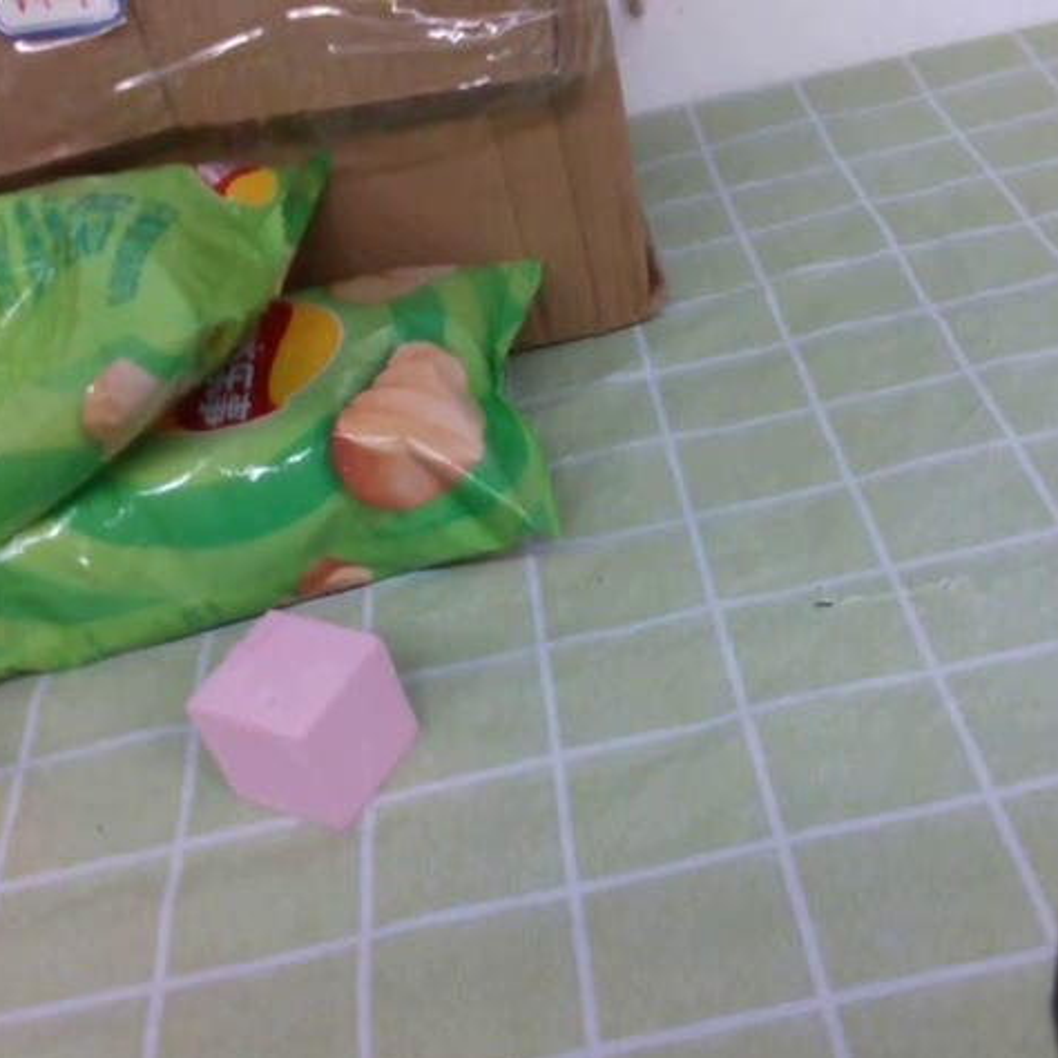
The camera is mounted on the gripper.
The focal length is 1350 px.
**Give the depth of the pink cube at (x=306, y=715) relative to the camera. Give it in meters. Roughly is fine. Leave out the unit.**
0.31

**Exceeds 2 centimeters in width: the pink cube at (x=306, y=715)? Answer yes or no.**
yes

